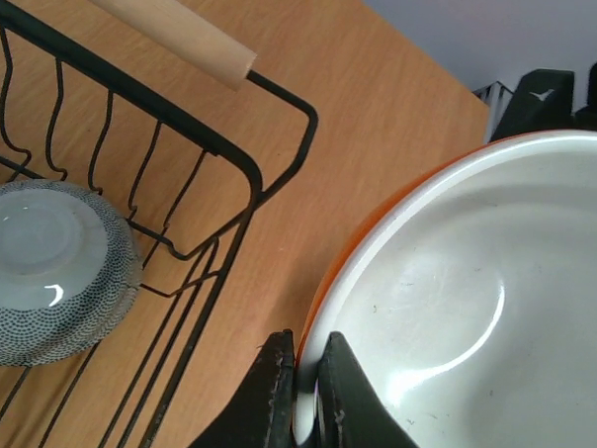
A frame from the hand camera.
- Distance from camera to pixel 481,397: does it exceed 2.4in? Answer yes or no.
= yes
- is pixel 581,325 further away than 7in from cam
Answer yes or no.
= no
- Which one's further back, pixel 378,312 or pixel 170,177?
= pixel 170,177
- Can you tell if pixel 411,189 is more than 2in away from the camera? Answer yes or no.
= yes
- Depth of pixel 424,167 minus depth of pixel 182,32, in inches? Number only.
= 12.8
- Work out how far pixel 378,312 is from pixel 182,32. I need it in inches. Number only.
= 5.0
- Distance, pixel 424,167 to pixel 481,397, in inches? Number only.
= 14.9
